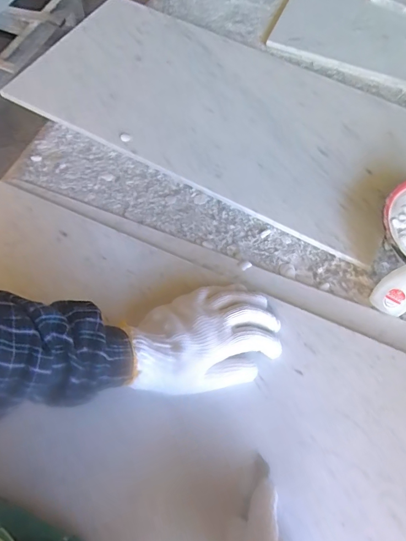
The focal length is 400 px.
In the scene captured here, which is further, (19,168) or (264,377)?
(19,168)

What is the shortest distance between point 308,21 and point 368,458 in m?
0.71

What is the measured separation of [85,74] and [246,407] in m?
0.58

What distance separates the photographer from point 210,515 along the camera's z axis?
34.6cm

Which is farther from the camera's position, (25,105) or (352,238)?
(25,105)

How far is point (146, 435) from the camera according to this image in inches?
15.42

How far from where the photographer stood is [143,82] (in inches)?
25.55

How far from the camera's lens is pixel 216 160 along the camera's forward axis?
58.4cm

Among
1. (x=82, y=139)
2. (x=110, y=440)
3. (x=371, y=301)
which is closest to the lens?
(x=110, y=440)

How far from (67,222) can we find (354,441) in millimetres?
420

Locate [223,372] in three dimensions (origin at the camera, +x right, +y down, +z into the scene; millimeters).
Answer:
(21, 104, 397)

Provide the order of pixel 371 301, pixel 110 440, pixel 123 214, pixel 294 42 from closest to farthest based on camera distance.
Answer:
pixel 110 440
pixel 371 301
pixel 123 214
pixel 294 42

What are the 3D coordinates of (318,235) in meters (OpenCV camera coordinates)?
(0.153, -0.045, 0.526)

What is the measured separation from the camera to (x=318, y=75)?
2.241ft

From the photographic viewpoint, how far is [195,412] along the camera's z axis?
15.86 inches

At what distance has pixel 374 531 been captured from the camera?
349mm

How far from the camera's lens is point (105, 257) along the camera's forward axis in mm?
486

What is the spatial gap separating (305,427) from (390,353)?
0.13 metres

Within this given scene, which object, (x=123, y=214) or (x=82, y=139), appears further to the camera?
(x=82, y=139)

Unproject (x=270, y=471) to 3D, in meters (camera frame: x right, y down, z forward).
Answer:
(0.066, 0.196, 0.373)

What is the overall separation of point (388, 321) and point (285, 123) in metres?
0.33

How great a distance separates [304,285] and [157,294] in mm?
183

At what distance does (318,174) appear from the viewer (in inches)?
22.32
